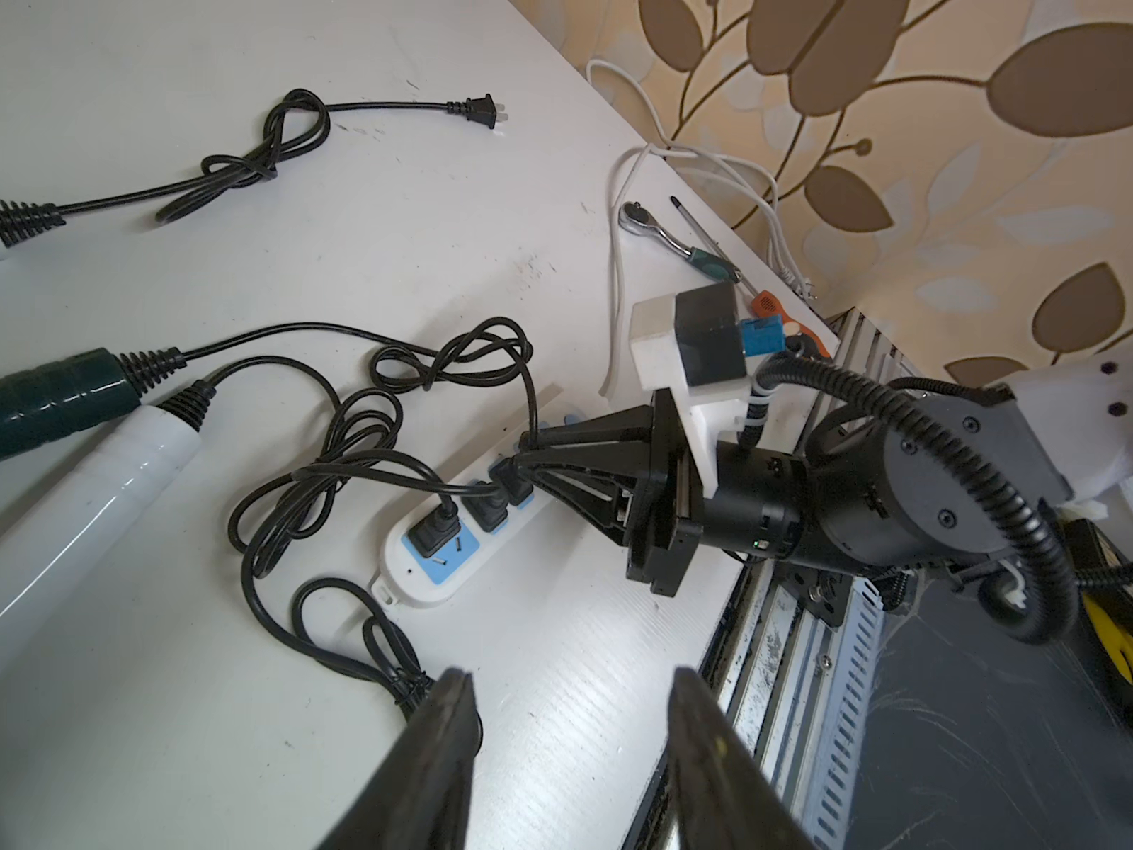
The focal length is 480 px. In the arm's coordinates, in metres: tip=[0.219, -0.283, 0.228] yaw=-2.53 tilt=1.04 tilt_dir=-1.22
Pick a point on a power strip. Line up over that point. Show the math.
Power strip: at (415, 579)
Where the gripper would land: (416, 705)
Offset right in the image ≈ -0.014 m
Offset up in the image ≈ 0.059 m
Image right, in the arm's axes = (cos(yaw), sin(yaw)) = (cos(-2.53), sin(-2.53)) = (-0.819, -0.574)
Image up, in the arm's axes = (-sin(yaw), cos(yaw)) = (0.574, -0.819)
Move = offset right · image right + offset up · image up = -0.014 · (-0.819, -0.574) + 0.059 · (0.574, -0.819) = (0.045, -0.040) m
Goal = tip + move = (0.219, -0.283) + (0.045, -0.040) = (0.264, -0.323) m
Length of the move = √(0.045² + (-0.040)²) = 0.060 m
Lined up before moving (within 0.02 m)? 0.060 ≥ 0.02, so no
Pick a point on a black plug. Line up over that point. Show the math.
Black plug: at (434, 529)
Where the gripper would land: (416, 705)
Offset right in the image ≈ -0.008 m (measured parallel to the ground, though from here the point appears right of the landing spot)
Offset up in the image ≈ 0.084 m
Image right, in the arm's axes = (cos(yaw), sin(yaw)) = (cos(-2.53), sin(-2.53)) = (-0.819, -0.574)
Image up, in the arm's axes = (-sin(yaw), cos(yaw)) = (0.574, -0.819)
Move = offset right · image right + offset up · image up = -0.008 · (-0.819, -0.574) + 0.084 · (0.574, -0.819) = (0.055, -0.064) m
Goal = tip + move = (0.219, -0.283) + (0.055, -0.064) = (0.274, -0.347) m
Length of the move = √(0.055² + (-0.064)²) = 0.084 m
Lined up before moving (within 0.02 m)? 0.084 ≥ 0.02, so no
